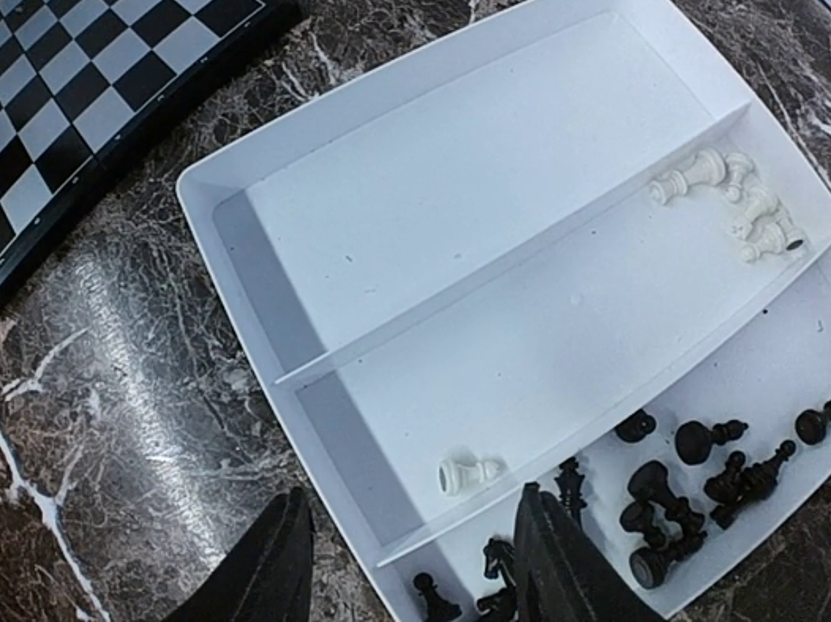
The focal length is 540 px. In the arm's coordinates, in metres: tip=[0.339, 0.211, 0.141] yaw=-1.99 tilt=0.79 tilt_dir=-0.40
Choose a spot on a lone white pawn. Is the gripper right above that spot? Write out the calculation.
Lone white pawn: at (471, 469)
Spot straight below the gripper: (421, 471)
Error right in the picture ~ 0.021 m
Error up in the picture ~ 0.000 m
Picture right, in the arm's axes = (cos(yaw), sin(yaw)) = (cos(-1.99), sin(-1.99)) = (-0.407, -0.913)
Picture up, in the arm's axes = (-sin(yaw), cos(yaw)) = (0.913, -0.407)
Move = error right * picture right + error up * picture up = 0.021 * (-0.407, -0.913) + 0.000 * (0.913, -0.407) = (-0.009, -0.019) m
Goal = tip + move = (0.339, 0.211) + (-0.009, -0.019) = (0.330, 0.192) m
Distance to move = sqrt((-0.009)**2 + (-0.019)**2) = 0.021 m
Lined up (within 0.02 m)? 0.021 >= 0.02, so no
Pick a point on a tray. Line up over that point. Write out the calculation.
Tray: at (444, 196)
Spot straight below the gripper: (421, 471)
Error right in the picture ~ 0.012 m
Error up in the picture ~ 0.123 m
Picture right, in the arm's axes = (cos(yaw), sin(yaw)) = (cos(-1.99), sin(-1.99)) = (-0.407, -0.913)
Picture up, in the arm's axes = (-sin(yaw), cos(yaw)) = (0.913, -0.407)
Move = error right * picture right + error up * picture up = 0.012 * (-0.407, -0.913) + 0.123 * (0.913, -0.407) = (0.107, -0.061) m
Goal = tip + move = (0.339, 0.211) + (0.107, -0.061) = (0.446, 0.150) m
Distance to move = sqrt(0.107**2 + (-0.061)**2) = 0.123 m
Lined up before moving (within 0.02 m)? 0.123 >= 0.02, so no
